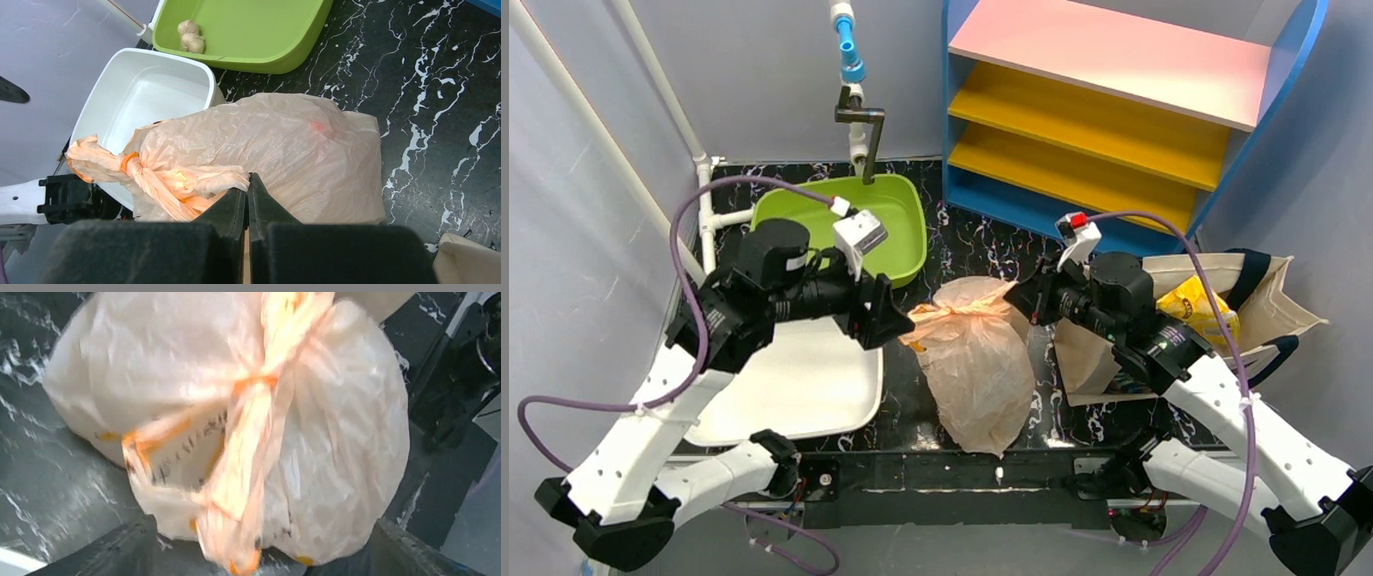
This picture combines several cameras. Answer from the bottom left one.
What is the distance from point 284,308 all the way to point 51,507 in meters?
0.29

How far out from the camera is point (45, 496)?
0.42 metres

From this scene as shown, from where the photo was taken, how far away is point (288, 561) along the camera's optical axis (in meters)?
0.46

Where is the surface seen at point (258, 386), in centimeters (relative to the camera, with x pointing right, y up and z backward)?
(0.4, 2.2, -22.9)

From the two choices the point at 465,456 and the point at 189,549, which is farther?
the point at 465,456

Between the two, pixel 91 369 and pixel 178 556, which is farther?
pixel 178 556

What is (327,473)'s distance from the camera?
0.28 metres

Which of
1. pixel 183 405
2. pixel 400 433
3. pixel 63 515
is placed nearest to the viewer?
pixel 183 405

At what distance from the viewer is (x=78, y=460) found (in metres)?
0.43

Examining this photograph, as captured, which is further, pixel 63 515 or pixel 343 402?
pixel 63 515

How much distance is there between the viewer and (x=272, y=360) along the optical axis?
23.3 cm

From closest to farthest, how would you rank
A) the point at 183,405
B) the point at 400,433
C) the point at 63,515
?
the point at 183,405
the point at 400,433
the point at 63,515

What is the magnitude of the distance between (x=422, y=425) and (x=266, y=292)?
35.1 centimetres

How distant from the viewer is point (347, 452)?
27.7cm

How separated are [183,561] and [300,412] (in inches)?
8.95

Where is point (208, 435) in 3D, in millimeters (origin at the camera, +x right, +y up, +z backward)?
(-21, -1, -242)

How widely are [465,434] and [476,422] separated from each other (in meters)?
0.02

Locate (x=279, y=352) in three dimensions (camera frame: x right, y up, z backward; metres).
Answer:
(0.015, 0.039, -0.234)

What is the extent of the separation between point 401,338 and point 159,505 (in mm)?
433

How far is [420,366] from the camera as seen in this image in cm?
56.5

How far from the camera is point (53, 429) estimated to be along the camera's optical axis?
0.44 m

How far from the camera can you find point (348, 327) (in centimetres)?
27.1

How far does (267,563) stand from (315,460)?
0.21 metres
